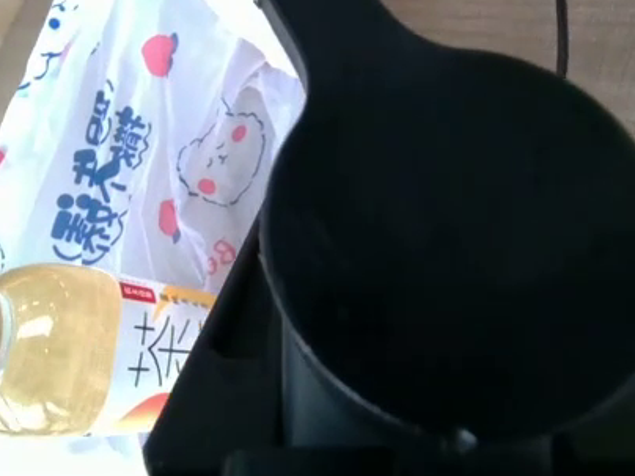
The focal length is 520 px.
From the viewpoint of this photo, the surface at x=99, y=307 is 7.4 in away.
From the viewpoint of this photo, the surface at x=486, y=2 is 11.6 in away.
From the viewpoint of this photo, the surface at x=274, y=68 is 13.2 in away.
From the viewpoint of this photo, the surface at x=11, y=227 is 10.5 in away.
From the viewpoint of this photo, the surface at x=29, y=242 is 11.0 in away.
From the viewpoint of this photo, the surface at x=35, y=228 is 11.3 in away.
